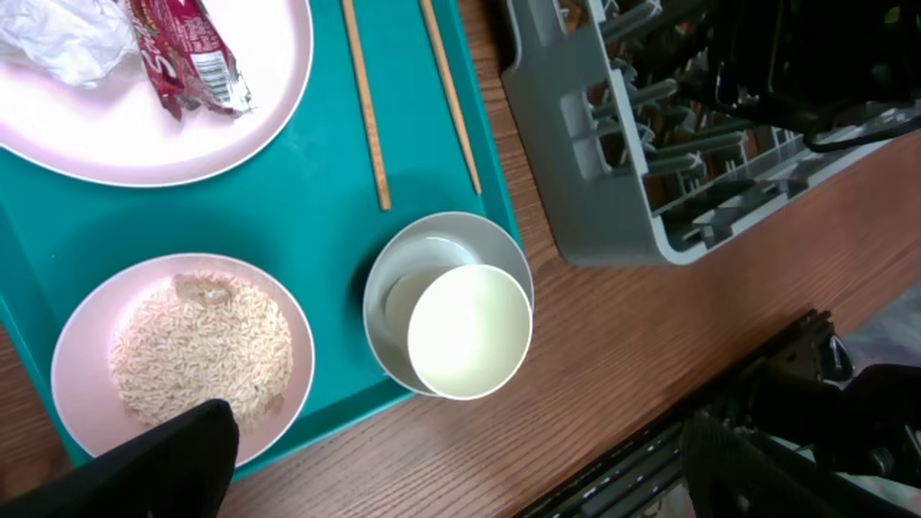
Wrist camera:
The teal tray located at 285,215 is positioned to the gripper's left.
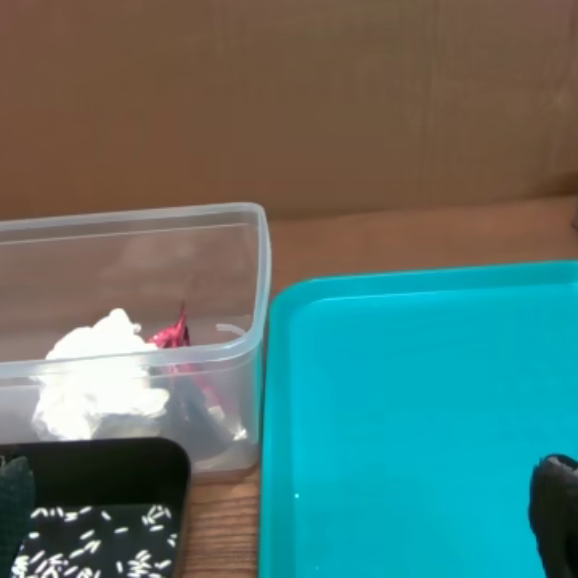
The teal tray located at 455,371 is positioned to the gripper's right.
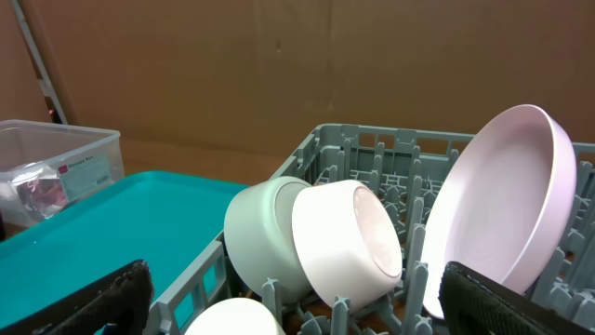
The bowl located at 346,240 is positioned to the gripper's right.
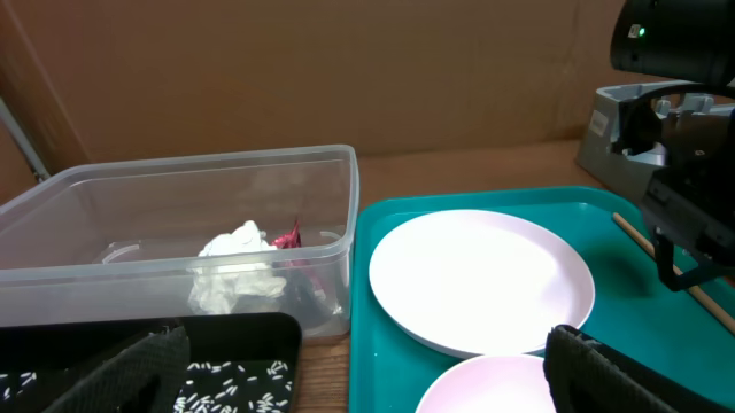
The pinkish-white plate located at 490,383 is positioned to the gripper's right.
